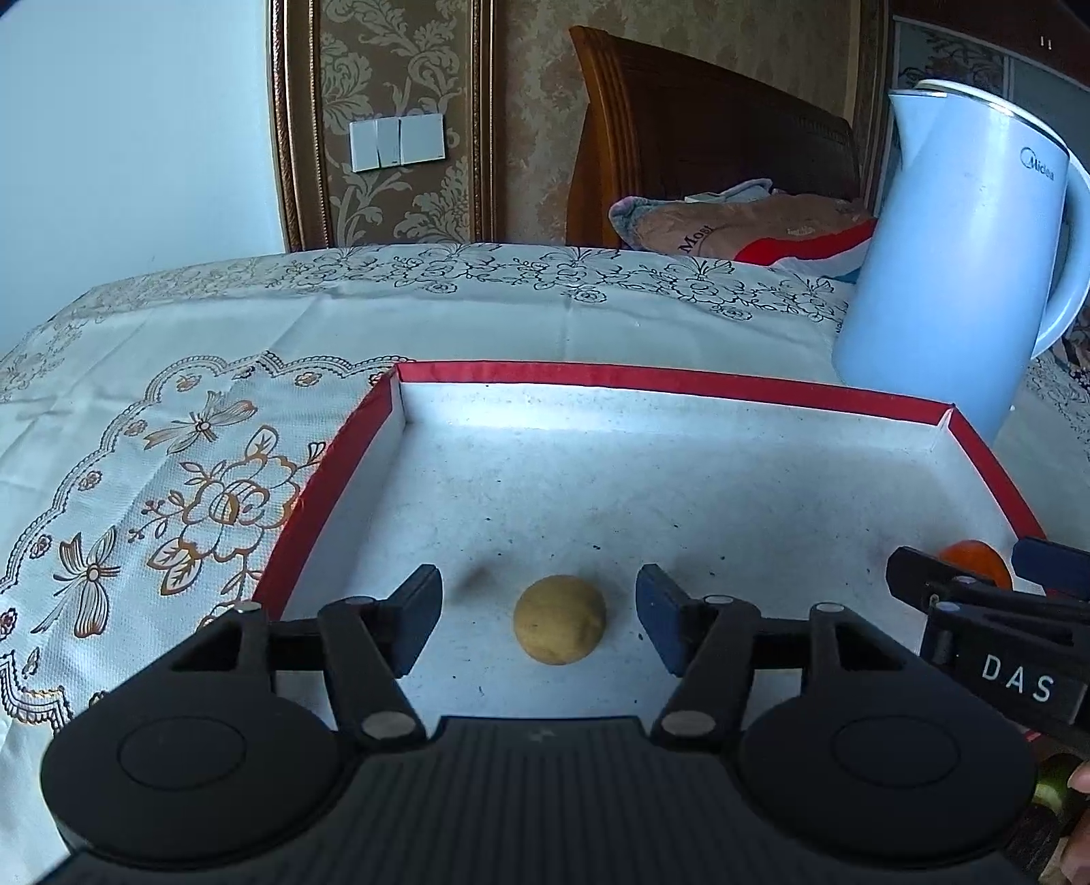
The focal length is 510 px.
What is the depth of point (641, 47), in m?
0.890
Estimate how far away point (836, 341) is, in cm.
32.4
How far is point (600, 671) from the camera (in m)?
0.154
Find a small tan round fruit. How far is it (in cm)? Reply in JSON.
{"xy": [562, 610], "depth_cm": 14.6}
